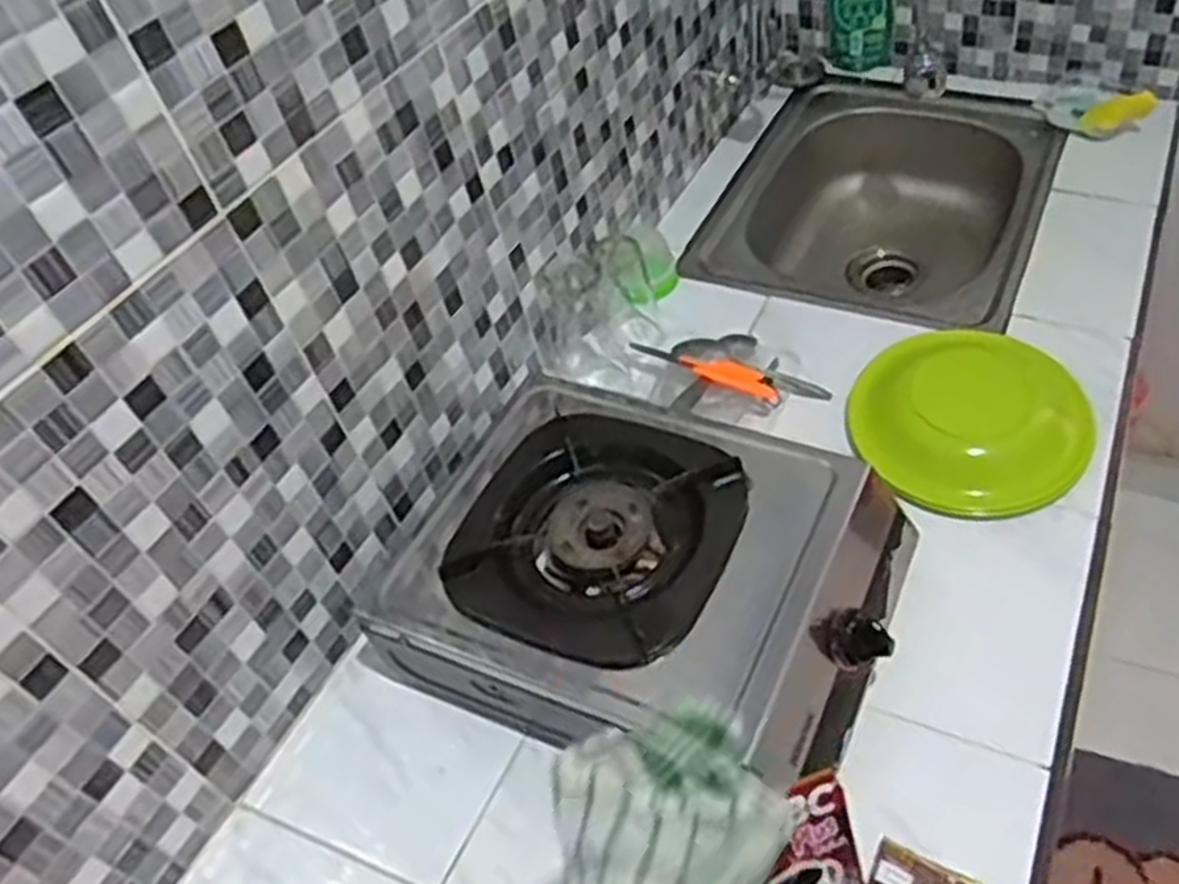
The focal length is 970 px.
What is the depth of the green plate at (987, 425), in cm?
95.5
